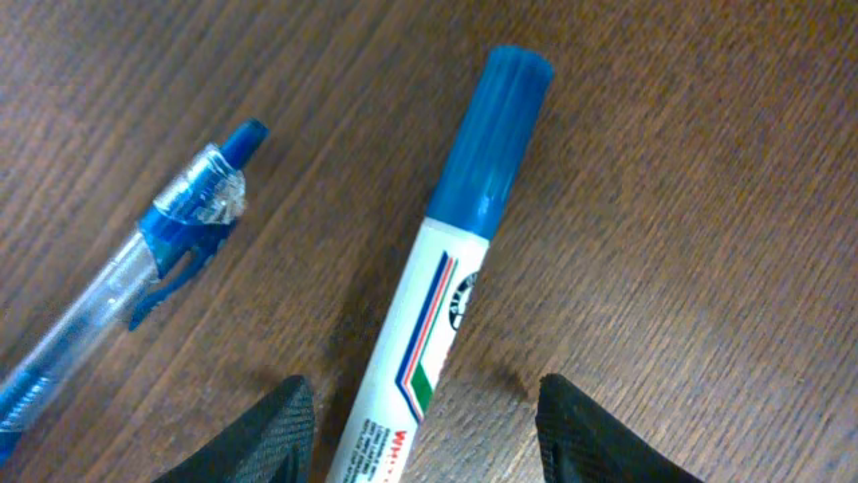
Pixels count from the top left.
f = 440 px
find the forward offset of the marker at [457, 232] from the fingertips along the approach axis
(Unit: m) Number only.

0.010

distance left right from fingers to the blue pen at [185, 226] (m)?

left 0.053

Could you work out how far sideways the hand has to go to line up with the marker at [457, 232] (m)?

right 0.007

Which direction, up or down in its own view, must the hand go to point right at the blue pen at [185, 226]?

up

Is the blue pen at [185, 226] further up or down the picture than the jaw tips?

up

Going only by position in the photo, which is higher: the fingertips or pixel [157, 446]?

the fingertips

